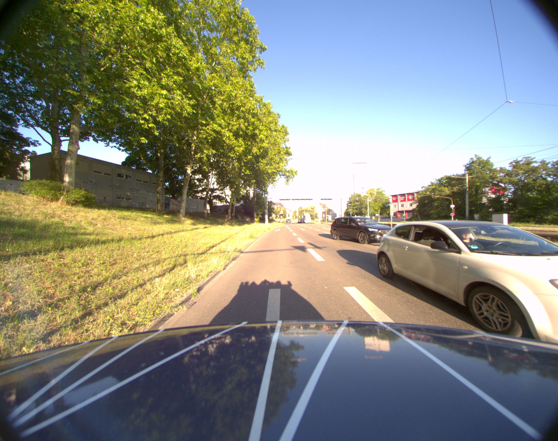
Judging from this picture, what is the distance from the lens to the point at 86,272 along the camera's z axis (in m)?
5.02

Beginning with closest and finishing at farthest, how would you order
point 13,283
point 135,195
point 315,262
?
1. point 13,283
2. point 315,262
3. point 135,195

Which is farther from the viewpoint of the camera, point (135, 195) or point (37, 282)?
point (135, 195)

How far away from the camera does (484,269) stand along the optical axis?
2.61 m

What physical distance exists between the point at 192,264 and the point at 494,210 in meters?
60.5

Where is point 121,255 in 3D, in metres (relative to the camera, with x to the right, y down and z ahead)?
(-5.47, 1.12, 6.75)

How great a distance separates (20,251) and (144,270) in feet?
9.14

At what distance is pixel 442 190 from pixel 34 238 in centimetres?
6453

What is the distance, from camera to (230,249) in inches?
425

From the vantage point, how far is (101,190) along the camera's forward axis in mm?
23897

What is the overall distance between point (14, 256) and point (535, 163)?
212ft

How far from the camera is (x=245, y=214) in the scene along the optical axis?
59303 mm

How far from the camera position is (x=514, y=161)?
35.8m

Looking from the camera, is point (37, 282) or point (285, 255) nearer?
point (37, 282)

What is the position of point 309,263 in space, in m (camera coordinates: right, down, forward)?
(1.14, 1.55, 7.51)

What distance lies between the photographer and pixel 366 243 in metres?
12.4

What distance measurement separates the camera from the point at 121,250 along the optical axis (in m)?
7.12

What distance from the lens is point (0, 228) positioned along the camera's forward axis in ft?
19.6

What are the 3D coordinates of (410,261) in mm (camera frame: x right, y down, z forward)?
(2599, 775, 3915)

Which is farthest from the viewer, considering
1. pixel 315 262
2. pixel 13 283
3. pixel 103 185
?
pixel 103 185

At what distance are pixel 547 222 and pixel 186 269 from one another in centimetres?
4880

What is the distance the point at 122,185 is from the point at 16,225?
78.1ft
